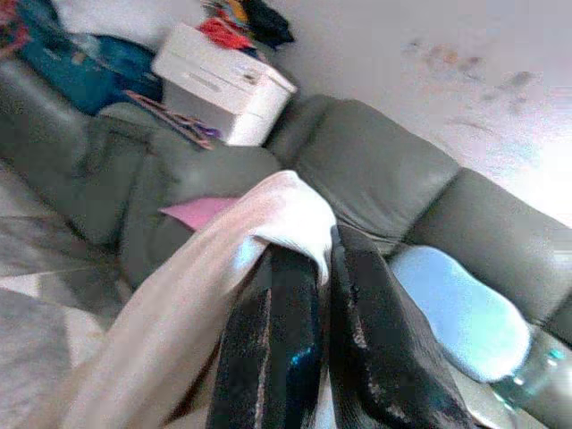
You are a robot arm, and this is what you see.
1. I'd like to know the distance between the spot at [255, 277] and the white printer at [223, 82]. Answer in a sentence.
They're about 111.3 centimeters apart.
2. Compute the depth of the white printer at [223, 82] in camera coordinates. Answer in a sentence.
Its depth is about 108.6 centimeters.
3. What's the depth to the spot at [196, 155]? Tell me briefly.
Roughly 101.6 centimeters from the viewpoint.
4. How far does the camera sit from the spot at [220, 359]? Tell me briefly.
Approximately 6.1 centimeters.
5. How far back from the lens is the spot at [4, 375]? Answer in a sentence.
The depth is 83.9 centimeters.
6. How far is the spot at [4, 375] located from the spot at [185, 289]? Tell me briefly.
105.3 centimeters
